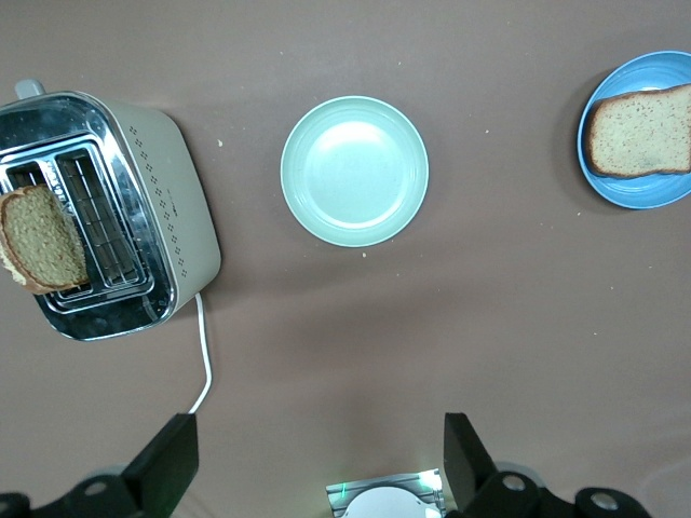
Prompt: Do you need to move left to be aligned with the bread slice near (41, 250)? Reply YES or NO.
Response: YES

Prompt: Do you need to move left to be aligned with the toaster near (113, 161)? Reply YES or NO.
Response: YES

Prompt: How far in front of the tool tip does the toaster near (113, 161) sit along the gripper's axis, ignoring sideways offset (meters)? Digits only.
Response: 0.252

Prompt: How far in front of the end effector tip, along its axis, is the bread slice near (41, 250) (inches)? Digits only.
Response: 9.7

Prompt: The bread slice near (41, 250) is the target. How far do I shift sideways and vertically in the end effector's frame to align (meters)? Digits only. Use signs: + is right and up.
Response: (-0.292, 0.053)

